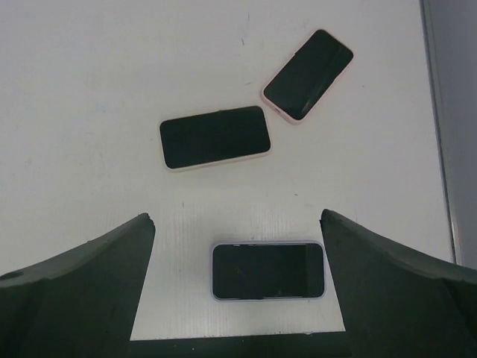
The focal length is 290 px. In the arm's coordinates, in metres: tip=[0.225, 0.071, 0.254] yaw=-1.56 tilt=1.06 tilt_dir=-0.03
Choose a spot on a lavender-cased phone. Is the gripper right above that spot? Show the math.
Lavender-cased phone: pixel (268, 271)
Going straight down, the gripper lands at: (224, 227)
Error right in the picture ≈ 0.058 m
Error up in the picture ≈ -0.056 m
Picture right, in the arm's axes = (cos(yaw), sin(yaw)) = (cos(-1.56), sin(-1.56)) = (0.011, -1.000)
Picture up, in the arm's axes = (-sin(yaw), cos(yaw)) = (1.000, 0.011)
Move = error right · picture right + error up · picture up = 0.058 · (0.011, -1.000) + (-0.056) · (1.000, 0.011) = (-0.055, -0.059) m
New position = tip + move = (0.225, 0.071) + (-0.055, -0.059) = (0.170, 0.012) m
Length of the move = √((-0.055)² + (-0.059)²) = 0.081 m
Lined up (within 0.02 m)? 0.081 ≥ 0.02, so no
